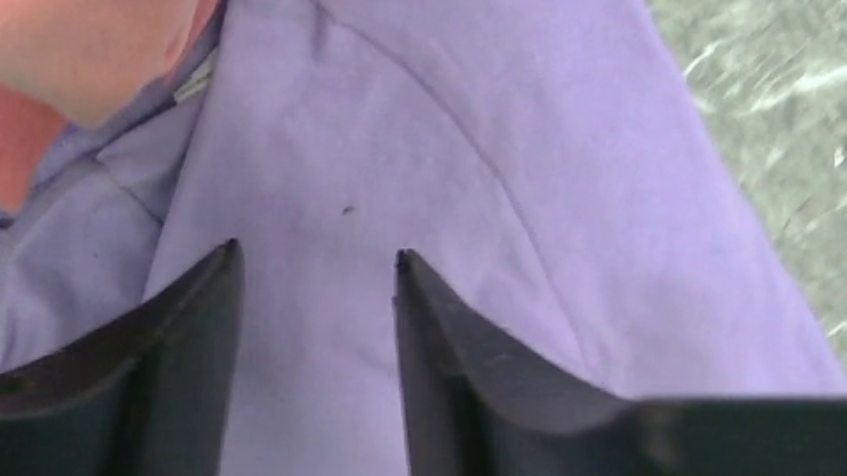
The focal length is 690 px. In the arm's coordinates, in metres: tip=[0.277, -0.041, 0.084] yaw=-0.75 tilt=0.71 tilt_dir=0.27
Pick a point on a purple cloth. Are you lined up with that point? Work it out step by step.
Purple cloth: at (447, 80)
Going straight down, the gripper lands at: (232, 177)
Error right in the picture ≈ 0.075 m
Error up in the picture ≈ 0.026 m
Picture right, in the arm's axes = (cos(yaw), sin(yaw)) = (cos(-0.75), sin(-0.75)) = (0.732, -0.682)
Picture up, in the arm's axes = (-sin(yaw), cos(yaw)) = (0.682, 0.732)
Move = error right × picture right + error up × picture up = 0.075 × (0.732, -0.682) + 0.026 × (0.682, 0.732) = (0.073, -0.032) m
Target = tip + move = (0.277, -0.041) + (0.073, -0.032) = (0.350, -0.073) m
Length of the move = √(0.073² + (-0.032)²) = 0.080 m
Lined up (within 0.02 m)? 0.080 ≥ 0.02, so no
